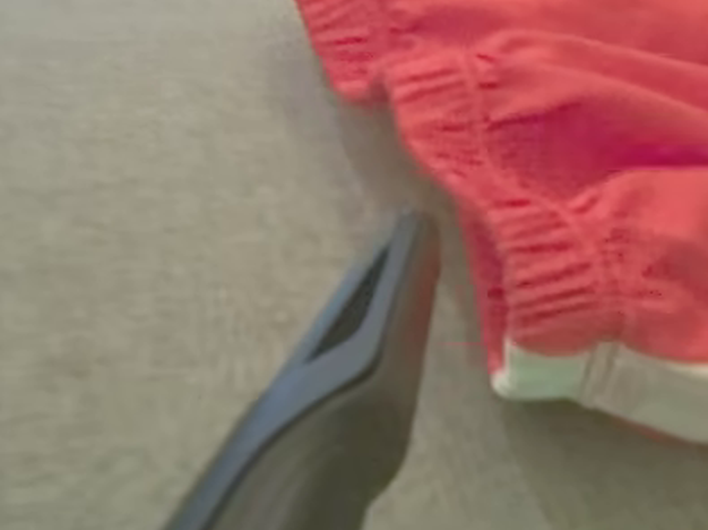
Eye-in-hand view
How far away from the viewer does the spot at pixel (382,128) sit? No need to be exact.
The distance between the lens and the spot at pixel (382,128) is 220 mm.
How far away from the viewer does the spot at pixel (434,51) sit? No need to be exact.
The distance between the lens and the spot at pixel (434,51) is 186 mm.
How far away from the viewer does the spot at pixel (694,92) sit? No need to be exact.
The distance between the lens and the spot at pixel (694,92) is 194 mm.
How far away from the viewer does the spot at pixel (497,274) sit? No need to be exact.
The distance between the lens and the spot at pixel (497,274) is 150 mm.
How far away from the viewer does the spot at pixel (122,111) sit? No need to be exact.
The distance between the lens and the spot at pixel (122,111) is 216 mm.
